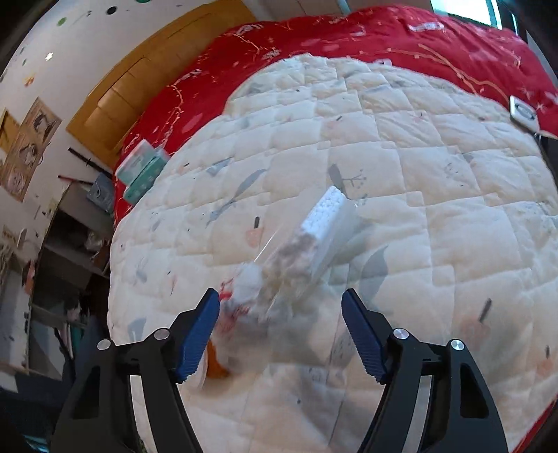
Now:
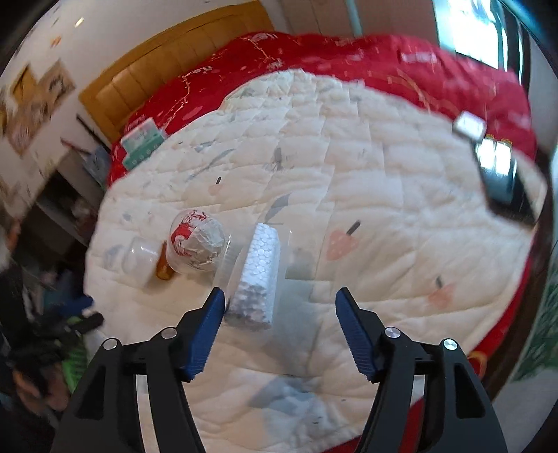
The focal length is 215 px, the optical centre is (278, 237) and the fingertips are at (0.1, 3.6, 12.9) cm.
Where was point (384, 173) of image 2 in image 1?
[484, 201]
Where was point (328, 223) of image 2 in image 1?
[454, 307]
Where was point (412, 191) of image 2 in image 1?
[521, 231]
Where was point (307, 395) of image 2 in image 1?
out of view
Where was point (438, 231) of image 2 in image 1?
[548, 283]
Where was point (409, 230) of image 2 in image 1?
[529, 294]
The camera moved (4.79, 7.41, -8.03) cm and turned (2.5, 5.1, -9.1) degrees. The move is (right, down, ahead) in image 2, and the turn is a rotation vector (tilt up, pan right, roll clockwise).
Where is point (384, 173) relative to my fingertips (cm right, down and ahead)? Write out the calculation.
Match in image 1: (484, 201)
Lens distortion: too large to triangulate
Estimated depth: about 21.1 cm
Right of the camera: about 11.8 cm
Down from the camera: about -7.1 cm
From the fingertips = (right, down, depth) - fingertips = (11.8, -7.1, 21.1) - (0.1, 3.6, 12.9) = (11.7, -10.7, 8.2) cm
Between the fingers? no
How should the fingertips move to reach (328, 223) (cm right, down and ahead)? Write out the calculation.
Match in image 1: (454, 307)
Lens distortion: too large to triangulate
Estimated depth: about 18.0 cm
Right of the camera = (x - centre x) * depth / focal length = (328 - 278) * 18.0 / 215 = 4.2 cm
Down from the camera = (y - centre y) * depth / focal length = (223 - 237) * 18.0 / 215 = -1.2 cm
From the fingertips = (right, down, depth) - fingertips = (4.2, -1.2, 18.0) - (0.1, 3.6, 12.9) = (4.1, -4.8, 5.1) cm
Between the fingers? no
